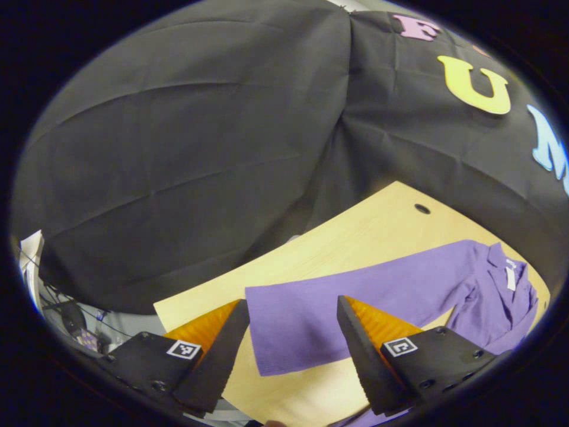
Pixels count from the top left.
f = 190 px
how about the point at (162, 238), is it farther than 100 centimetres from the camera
No.
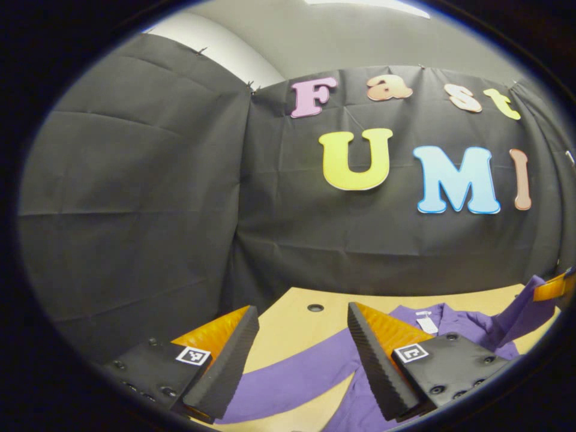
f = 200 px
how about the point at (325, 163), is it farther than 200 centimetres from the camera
No.
